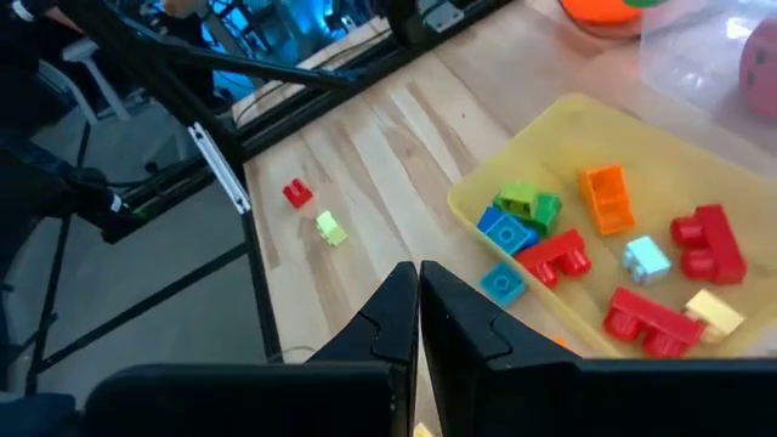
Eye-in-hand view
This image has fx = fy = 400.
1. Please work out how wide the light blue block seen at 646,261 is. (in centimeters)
3.0 cm
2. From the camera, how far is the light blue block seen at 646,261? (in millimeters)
340 mm
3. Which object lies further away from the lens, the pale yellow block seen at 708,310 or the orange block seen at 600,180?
the orange block
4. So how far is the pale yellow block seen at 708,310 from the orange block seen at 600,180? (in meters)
0.138 m
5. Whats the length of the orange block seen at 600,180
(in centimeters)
6.6 cm
